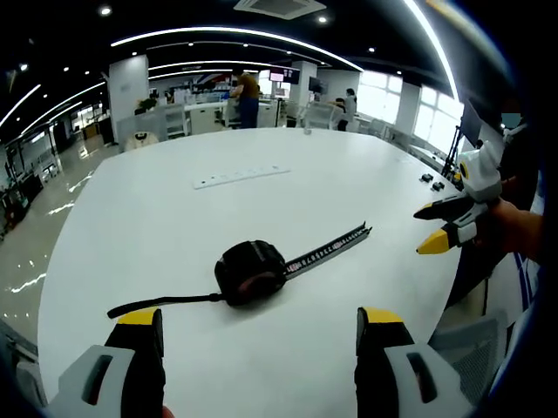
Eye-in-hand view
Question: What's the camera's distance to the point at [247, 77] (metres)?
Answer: 2.371

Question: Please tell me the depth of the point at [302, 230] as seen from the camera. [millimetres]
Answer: 364

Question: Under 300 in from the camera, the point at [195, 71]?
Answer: yes

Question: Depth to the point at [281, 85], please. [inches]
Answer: 139.3

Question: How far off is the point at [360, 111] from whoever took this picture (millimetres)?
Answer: 4783

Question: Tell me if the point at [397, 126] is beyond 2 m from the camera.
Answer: yes

